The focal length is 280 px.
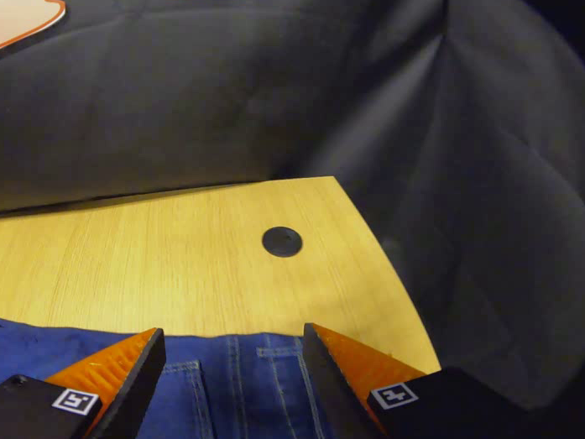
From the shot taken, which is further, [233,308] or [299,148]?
[299,148]

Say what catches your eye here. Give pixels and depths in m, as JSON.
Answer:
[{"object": "back pockets", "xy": [187, 410], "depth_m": 0.171}, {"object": "jeans", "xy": [31, 344], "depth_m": 0.170}, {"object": "wooden counter", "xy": [131, 256], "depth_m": 0.311}]

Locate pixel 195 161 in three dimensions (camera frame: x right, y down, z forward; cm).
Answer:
(-14.2, -9.9, 37.3)

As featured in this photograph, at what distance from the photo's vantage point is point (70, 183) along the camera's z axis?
0.300 metres

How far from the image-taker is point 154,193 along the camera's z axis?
403mm

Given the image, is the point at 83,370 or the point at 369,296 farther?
the point at 369,296

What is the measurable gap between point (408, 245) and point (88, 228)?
2.539 ft

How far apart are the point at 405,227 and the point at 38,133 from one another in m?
0.846

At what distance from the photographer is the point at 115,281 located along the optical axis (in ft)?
0.908

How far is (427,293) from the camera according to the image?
705 mm

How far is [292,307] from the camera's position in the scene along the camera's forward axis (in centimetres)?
30.0

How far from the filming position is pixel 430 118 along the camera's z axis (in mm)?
526

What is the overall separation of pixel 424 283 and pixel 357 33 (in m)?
0.716

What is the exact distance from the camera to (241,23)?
0.247 meters

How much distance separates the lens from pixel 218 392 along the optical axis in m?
0.193

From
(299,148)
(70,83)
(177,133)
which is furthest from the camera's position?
(299,148)

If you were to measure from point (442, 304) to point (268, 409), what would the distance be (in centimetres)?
65.6

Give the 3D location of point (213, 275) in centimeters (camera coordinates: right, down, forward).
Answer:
(-9.5, 7.9, 31.5)
